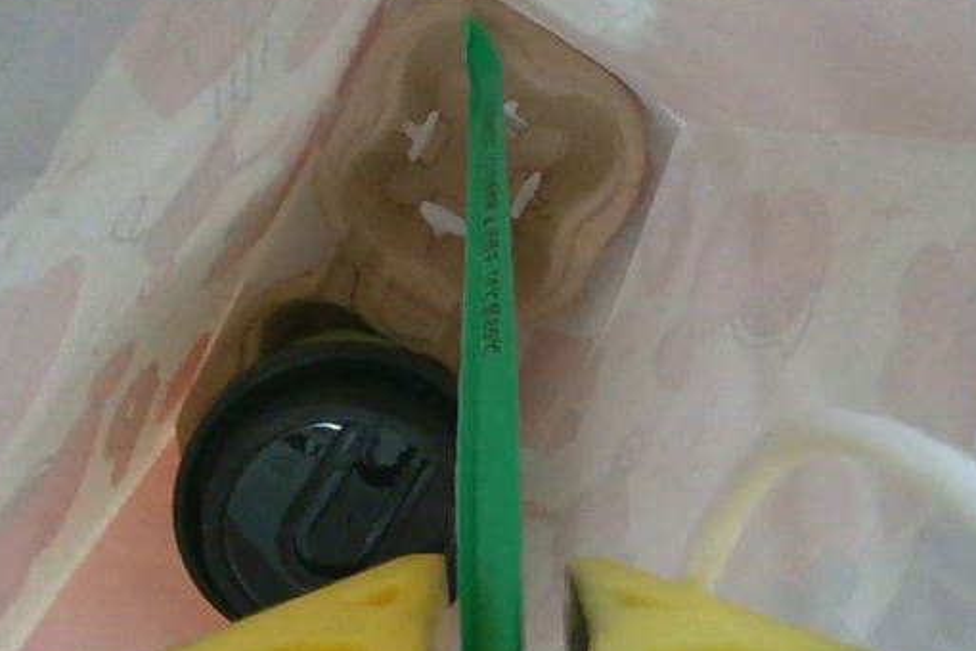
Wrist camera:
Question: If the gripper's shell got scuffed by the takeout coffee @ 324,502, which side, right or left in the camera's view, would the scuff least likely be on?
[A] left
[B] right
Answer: B

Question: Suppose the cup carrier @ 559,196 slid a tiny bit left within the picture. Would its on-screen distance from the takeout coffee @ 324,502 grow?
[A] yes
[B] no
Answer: B

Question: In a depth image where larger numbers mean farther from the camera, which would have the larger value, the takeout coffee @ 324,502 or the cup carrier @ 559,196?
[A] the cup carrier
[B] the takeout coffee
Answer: A

